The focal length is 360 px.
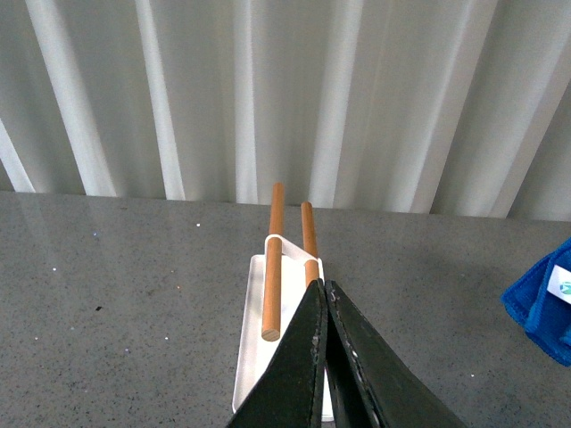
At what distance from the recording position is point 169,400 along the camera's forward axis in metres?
0.355

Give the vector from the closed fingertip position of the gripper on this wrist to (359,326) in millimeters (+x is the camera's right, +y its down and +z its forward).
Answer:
(8, 2, -24)

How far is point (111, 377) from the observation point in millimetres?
374

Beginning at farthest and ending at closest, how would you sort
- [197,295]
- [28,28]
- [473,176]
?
[473,176] → [28,28] → [197,295]

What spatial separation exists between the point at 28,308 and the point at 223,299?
24.7cm

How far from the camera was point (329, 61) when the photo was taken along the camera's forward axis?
557 millimetres

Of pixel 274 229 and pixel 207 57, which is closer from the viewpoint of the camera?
pixel 274 229

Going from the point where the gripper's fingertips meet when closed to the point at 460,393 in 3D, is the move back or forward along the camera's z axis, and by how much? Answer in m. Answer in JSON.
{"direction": "forward", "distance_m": 0.277}

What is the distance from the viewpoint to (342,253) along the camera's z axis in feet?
1.905

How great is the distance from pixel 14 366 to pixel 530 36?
2.635 ft

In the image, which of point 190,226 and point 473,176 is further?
point 473,176

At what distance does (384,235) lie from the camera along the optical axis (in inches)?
24.96

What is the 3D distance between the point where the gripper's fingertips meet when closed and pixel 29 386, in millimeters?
405

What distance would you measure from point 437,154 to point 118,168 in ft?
1.951

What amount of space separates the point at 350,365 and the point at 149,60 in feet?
1.927

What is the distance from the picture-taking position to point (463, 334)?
0.449 m

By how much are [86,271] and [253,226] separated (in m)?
0.271

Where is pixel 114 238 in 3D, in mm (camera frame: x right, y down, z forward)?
(-282, 31, 586)

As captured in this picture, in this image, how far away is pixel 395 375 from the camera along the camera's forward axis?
0.065 m

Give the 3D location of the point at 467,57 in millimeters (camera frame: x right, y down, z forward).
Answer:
(275, -245, 534)

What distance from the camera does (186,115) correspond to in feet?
1.989

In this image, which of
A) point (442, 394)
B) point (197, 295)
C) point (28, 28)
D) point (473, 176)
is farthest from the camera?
point (473, 176)

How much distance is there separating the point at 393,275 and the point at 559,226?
406 mm

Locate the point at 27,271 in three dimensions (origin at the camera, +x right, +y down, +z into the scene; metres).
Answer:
(-0.372, 0.075, 0.508)

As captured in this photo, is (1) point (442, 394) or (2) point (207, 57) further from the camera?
(2) point (207, 57)

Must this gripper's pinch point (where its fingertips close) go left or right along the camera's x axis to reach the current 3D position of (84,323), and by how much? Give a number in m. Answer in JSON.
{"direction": "left", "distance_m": 0.256}

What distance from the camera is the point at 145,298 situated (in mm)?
475
